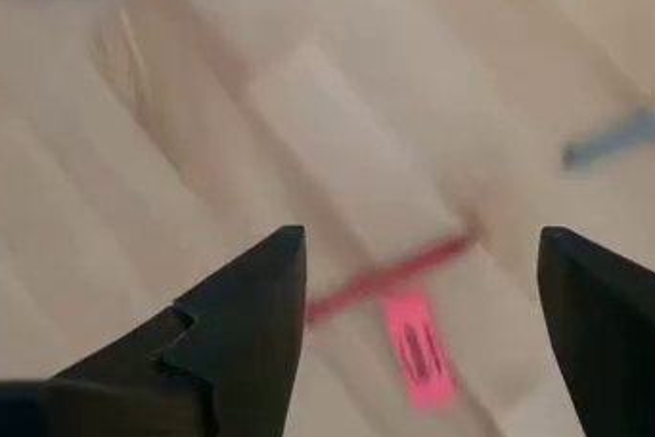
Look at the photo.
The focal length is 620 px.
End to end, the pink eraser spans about 5.2 cm.
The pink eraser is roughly 2.0 cm across.
